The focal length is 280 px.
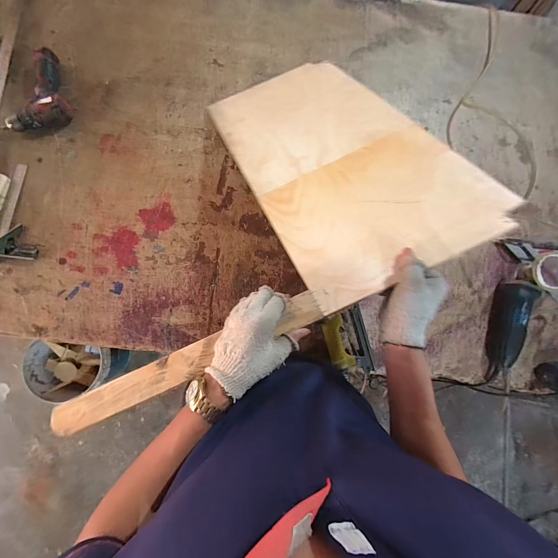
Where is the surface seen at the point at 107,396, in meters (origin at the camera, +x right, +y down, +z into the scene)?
(-0.255, 0.174, 0.404)

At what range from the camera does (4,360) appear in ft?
3.980

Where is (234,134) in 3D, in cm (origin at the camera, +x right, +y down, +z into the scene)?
(-10.5, -33.5, 63.9)

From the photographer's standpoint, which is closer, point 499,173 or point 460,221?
point 460,221

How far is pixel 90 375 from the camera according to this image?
109.6 centimetres

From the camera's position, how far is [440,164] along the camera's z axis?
19.05 inches

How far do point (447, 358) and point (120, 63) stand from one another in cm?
110.7

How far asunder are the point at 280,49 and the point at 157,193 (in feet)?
1.728

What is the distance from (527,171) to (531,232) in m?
0.163

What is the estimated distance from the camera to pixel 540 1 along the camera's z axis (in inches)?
49.35

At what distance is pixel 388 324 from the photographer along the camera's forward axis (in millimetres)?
401

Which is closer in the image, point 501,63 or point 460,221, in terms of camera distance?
point 460,221

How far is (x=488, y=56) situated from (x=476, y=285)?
2.198 feet

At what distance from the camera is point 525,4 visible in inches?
50.96

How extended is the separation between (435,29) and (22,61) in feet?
3.651

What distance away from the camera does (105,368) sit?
101.6 cm

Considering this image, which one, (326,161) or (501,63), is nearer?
(326,161)

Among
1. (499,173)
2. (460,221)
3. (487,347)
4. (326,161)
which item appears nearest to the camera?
(460,221)

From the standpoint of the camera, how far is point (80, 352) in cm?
109.7

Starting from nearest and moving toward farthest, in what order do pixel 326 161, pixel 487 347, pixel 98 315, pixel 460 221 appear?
pixel 460 221 < pixel 326 161 < pixel 98 315 < pixel 487 347

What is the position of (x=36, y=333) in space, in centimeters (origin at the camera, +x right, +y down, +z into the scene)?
(-55.6, 12.5, 60.9)

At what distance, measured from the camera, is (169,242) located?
2.196 feet

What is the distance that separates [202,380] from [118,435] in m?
1.212
